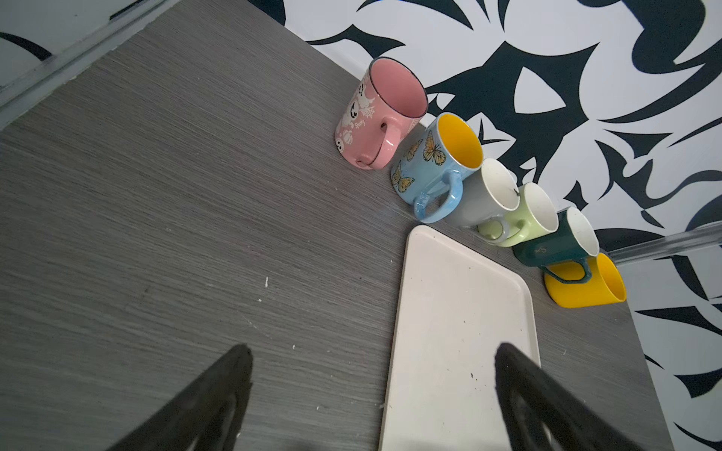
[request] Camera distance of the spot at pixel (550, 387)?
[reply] 7 centimetres
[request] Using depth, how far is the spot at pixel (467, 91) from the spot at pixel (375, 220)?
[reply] 32 centimetres
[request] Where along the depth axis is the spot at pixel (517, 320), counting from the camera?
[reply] 43 centimetres
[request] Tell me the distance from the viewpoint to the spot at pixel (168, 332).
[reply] 21 centimetres
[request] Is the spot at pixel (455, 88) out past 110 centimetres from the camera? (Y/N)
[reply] N
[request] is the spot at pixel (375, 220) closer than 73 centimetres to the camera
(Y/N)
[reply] Y
